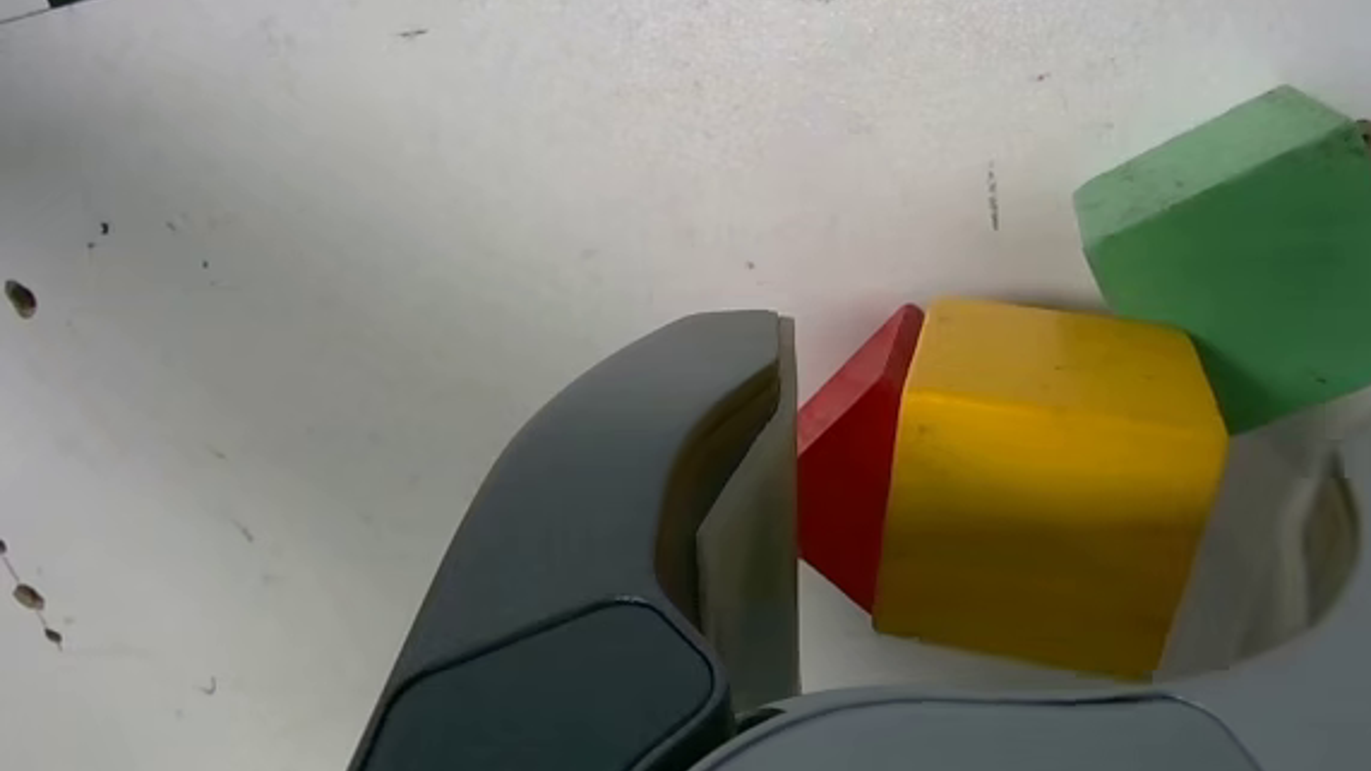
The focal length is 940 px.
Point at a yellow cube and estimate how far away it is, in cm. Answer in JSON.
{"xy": [1060, 433], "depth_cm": 11.3}
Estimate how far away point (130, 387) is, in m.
0.256
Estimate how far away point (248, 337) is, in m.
0.238
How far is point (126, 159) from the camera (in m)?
0.222
